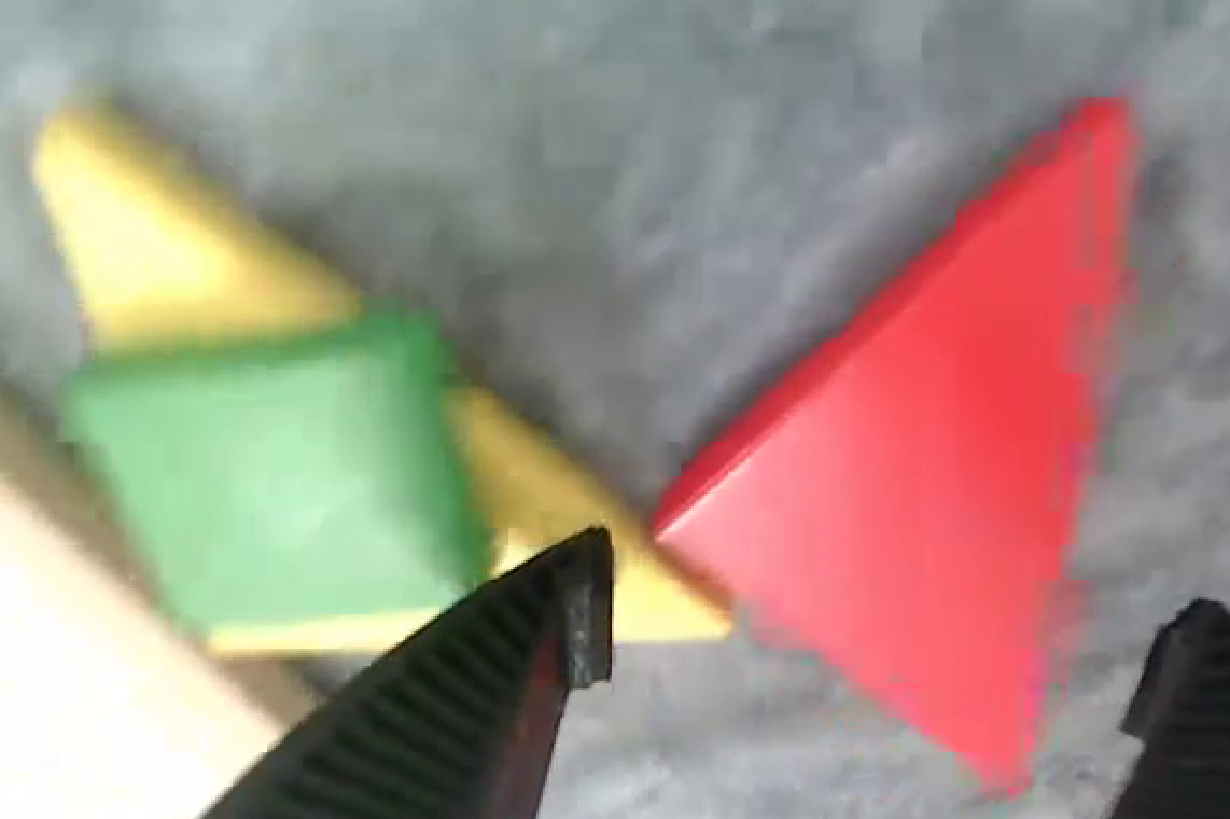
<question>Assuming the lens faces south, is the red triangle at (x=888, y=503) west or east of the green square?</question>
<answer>west</answer>
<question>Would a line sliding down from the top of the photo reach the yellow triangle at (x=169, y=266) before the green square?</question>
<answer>yes</answer>
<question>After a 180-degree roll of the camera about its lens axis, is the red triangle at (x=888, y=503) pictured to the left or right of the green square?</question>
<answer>left</answer>
